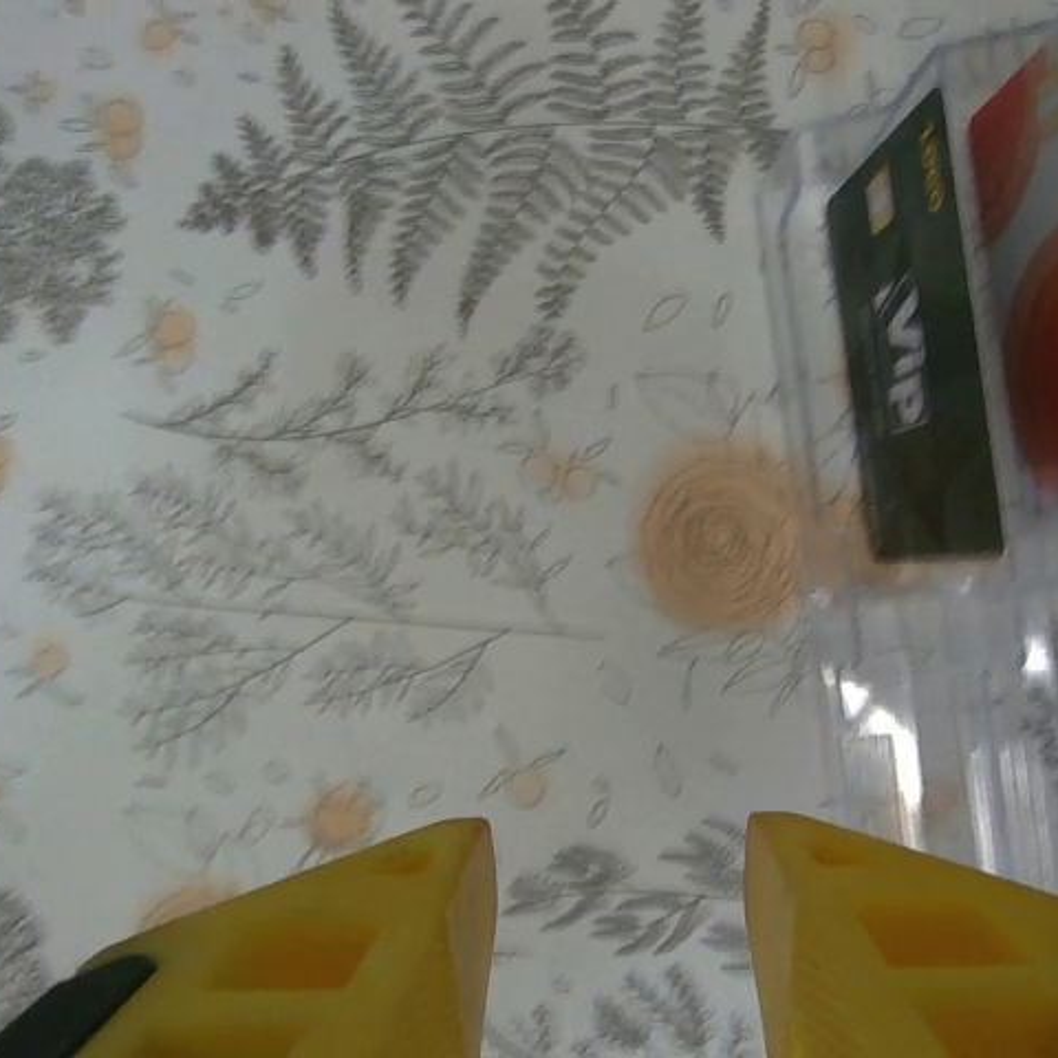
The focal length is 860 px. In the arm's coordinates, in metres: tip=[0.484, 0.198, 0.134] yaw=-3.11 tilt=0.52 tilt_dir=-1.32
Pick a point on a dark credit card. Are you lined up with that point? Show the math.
Dark credit card: at (895, 225)
Going straight down, the gripper lands at: (674, 706)
Offset right in the image: about 0.048 m
Offset up in the image: about 0.102 m
Image right, in the arm's axes = (cos(yaw), sin(yaw)) = (cos(-3.11), sin(-3.11)) = (-1.000, -0.032)
Image up, in the arm's axes = (-sin(yaw), cos(yaw)) = (0.032, -1.000)
Move = offset right * image right + offset up * image up = 0.048 * (-1.000, -0.032) + 0.102 * (0.032, -1.000) = (-0.045, -0.104) m
New position = tip + move = (0.484, 0.198) + (-0.045, -0.104) = (0.439, 0.094) m
Length of the move = sqrt((-0.045)^2 + (-0.104)^2) = 0.113 m
Lined up (within 0.02 m)? 0.113 >= 0.02, so no
